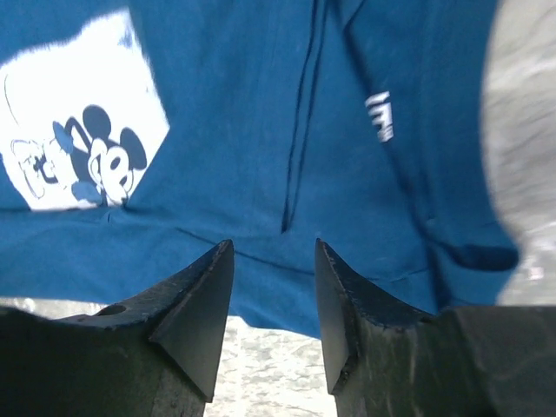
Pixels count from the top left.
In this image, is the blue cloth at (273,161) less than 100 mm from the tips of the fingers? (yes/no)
yes

